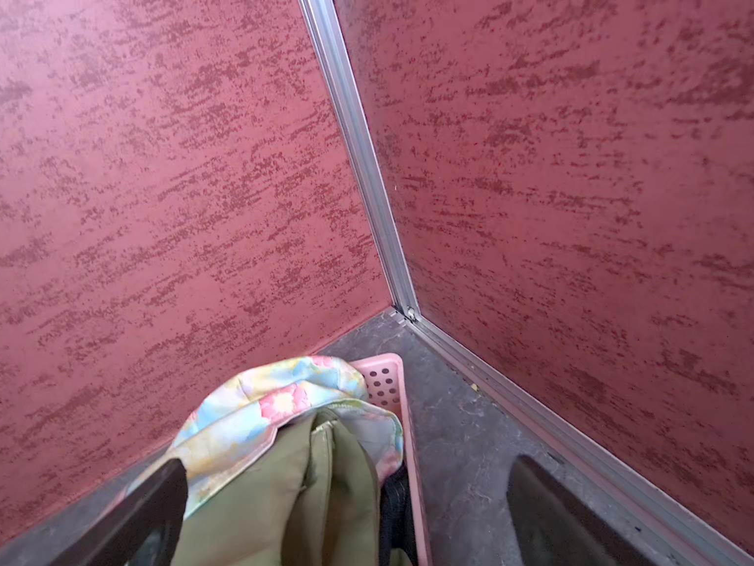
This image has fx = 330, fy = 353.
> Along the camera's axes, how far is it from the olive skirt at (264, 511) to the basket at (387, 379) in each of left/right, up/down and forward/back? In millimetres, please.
Right by 99 millimetres; up by 33 millimetres; forward by 173 millimetres
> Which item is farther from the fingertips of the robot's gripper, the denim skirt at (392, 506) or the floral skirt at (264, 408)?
The floral skirt
